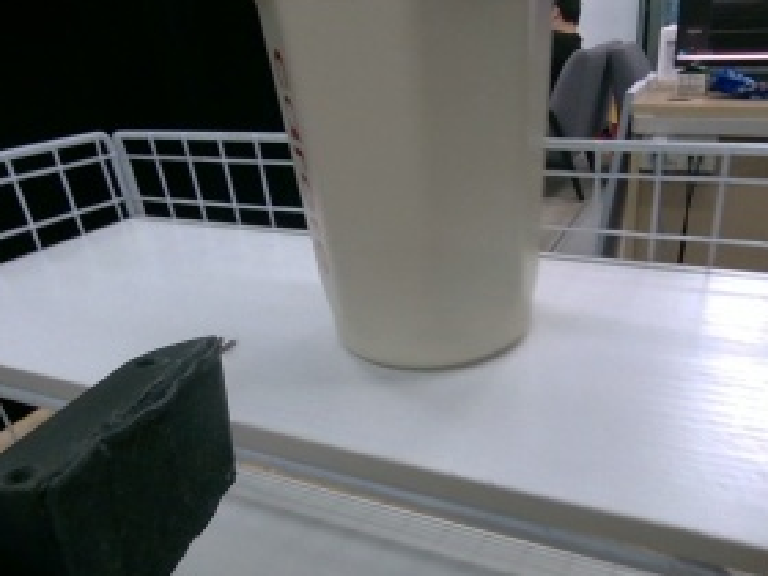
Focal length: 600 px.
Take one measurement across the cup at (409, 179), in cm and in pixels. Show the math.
True size ≈ 7.1 cm
Endpoints: (300, 179), (541, 179)
Apparent size = 541 - 300 = 241 px
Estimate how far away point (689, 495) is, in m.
0.134
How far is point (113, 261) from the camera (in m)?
0.294
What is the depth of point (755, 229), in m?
1.433
